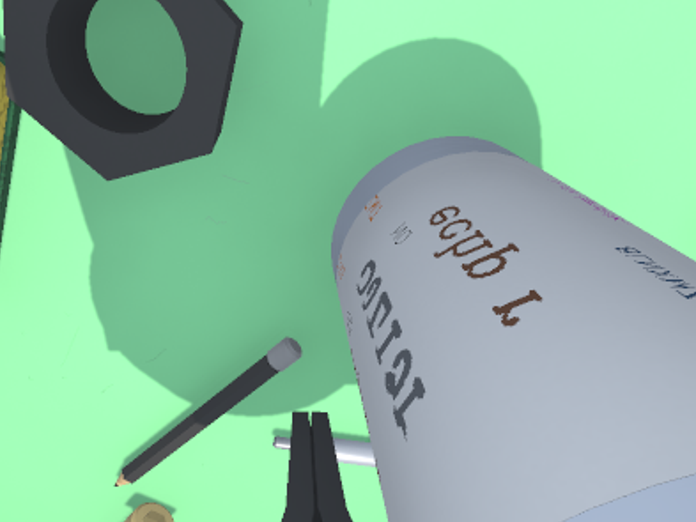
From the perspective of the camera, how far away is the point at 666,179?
5.24 inches

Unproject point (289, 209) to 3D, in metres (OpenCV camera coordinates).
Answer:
(-0.016, -0.012, 0.121)

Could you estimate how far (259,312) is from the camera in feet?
0.438

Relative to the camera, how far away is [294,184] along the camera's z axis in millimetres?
119

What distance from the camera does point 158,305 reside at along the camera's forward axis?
0.419ft

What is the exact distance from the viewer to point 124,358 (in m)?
0.134

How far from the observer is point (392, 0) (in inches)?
4.16

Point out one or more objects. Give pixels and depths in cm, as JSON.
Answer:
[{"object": "pencil", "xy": [213, 409], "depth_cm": 13.9}, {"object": "bottle", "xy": [592, 466], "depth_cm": 3.9}, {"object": "nut", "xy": [57, 45], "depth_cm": 8.5}, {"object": "plug", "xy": [344, 448], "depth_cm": 15.5}]

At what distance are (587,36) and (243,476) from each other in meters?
0.163

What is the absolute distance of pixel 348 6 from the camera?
105 mm

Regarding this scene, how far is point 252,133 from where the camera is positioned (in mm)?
112

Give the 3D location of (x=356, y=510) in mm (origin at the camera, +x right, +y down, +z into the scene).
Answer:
(3, 102, 181)

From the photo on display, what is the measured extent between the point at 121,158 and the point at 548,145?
98mm
